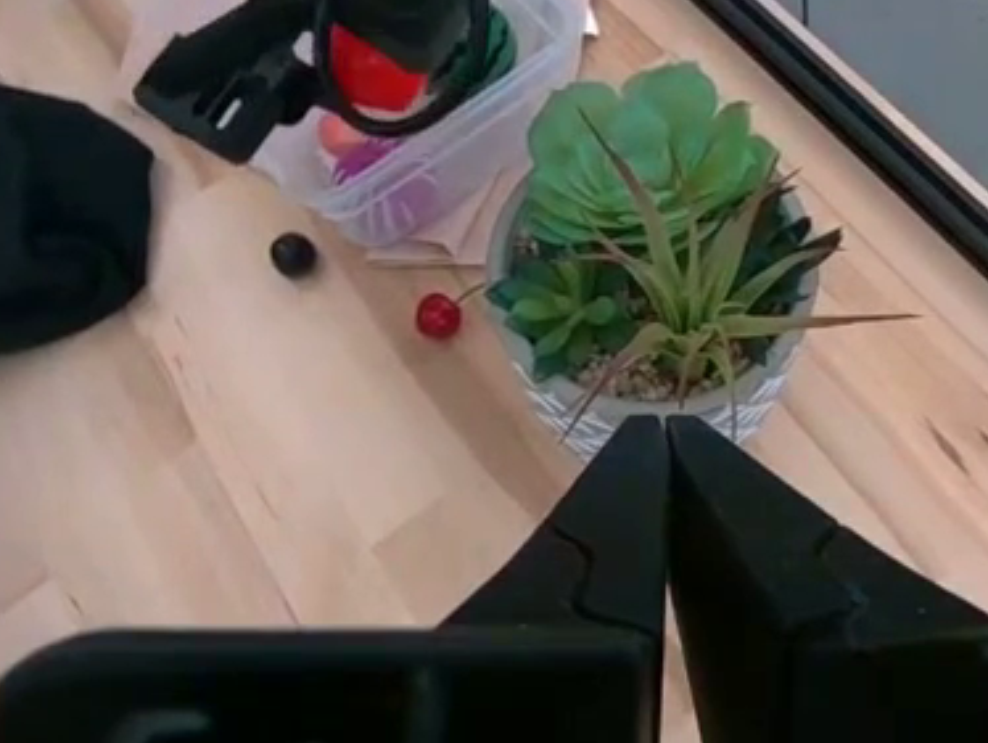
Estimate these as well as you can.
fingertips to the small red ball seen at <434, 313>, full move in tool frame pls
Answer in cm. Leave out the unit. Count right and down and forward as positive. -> -9.4, 10.5, 32.2
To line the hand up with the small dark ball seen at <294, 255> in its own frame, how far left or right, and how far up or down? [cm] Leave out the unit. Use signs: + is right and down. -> -17.4, 8.3
